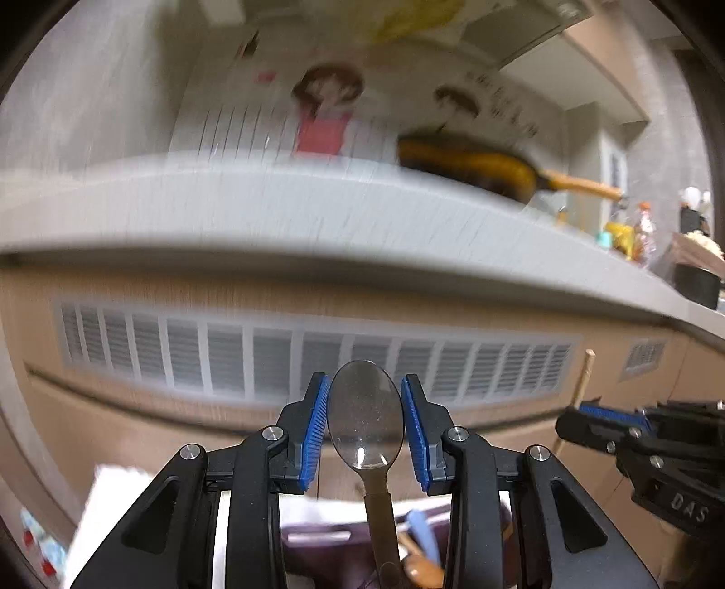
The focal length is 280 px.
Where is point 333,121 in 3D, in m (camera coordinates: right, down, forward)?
(-0.083, -0.514, 0.650)

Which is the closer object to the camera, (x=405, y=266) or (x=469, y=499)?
(x=469, y=499)

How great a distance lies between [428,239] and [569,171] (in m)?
1.102

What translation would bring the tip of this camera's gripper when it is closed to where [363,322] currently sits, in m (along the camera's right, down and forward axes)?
(0.000, -0.023, 0.076)

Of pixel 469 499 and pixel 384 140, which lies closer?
pixel 469 499

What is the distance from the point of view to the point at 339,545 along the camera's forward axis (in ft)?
0.444

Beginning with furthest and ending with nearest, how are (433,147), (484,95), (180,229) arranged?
(484,95)
(433,147)
(180,229)

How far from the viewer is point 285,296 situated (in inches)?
7.54

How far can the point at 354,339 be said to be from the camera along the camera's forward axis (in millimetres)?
209

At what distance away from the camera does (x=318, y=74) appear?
59.5 cm

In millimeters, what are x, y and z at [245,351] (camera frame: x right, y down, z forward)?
(-89, 35, 196)

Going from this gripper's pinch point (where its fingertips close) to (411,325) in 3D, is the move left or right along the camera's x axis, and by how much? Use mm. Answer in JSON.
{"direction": "right", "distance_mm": 37}

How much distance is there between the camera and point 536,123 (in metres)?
0.729

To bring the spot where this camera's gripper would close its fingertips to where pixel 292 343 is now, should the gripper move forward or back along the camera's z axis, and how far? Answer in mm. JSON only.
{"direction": "forward", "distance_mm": 71}

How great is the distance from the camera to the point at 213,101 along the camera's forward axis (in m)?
0.560

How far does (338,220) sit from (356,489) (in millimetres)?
271

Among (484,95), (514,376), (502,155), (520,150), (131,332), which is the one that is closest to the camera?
(131,332)

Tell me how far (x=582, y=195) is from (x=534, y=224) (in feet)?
3.069

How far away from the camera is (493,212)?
0.575 feet

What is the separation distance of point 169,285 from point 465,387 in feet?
0.874

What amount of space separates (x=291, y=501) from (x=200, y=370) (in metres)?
0.179

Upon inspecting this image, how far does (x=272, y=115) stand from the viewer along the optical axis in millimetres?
614

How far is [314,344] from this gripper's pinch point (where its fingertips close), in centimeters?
8.2

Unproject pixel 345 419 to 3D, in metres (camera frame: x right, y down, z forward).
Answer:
(-0.008, 0.048, 0.110)

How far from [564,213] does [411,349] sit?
0.813m

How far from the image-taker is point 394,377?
22.4 centimetres
